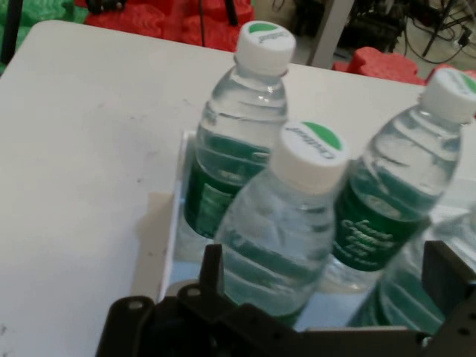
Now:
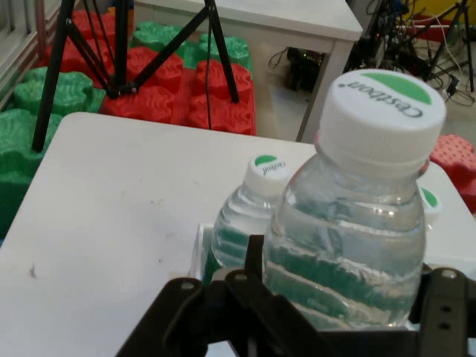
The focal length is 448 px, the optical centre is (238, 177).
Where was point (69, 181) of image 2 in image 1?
[37, 90]
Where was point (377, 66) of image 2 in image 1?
[387, 12]
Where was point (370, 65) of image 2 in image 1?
[379, 11]
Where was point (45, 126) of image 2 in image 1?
[14, 36]
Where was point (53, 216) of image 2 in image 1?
[16, 127]
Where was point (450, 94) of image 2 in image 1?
[462, 46]
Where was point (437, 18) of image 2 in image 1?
out of view
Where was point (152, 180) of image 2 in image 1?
[134, 95]
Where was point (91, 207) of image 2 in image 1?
[60, 119]
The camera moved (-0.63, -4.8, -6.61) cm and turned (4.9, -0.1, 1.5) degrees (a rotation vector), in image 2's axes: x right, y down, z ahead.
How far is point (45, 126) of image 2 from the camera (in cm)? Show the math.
In image 1: (14, 36)
Lens distortion: small
With the camera's turn undone = (14, 36) rotated by (-4.9, 0.1, -1.5) degrees = (17, 83)
Shift in y = 83 - 126 = -43 px
Pixels from centre = 83 - 177 = -94 px
Depth = (focal length * move down - pixels from centre * move ahead) / shift = (448 * (-4.8) - (-94) * (-6.61)) / (-43) = (-2150.4 - 621.34) / (-43) = -2771.74 / (-43) = 64.5 cm
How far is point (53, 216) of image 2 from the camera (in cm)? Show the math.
In image 1: (16, 127)
Lens distortion: small
With the camera's turn undone = (16, 127) rotated by (-4.9, 0.1, -1.5) degrees = (17, 171)
Shift in y = 171 - 216 = -45 px
Pixels from centre = 171 - 177 = -6 px
Depth = (focal length * move down - pixels from centre * move ahead) / shift = (448 * (-4.8) - (-6) * (-6.61)) / (-45) = (-2150.4 - 39.66) / (-45) = -2190.06 / (-45) = 48.7 cm
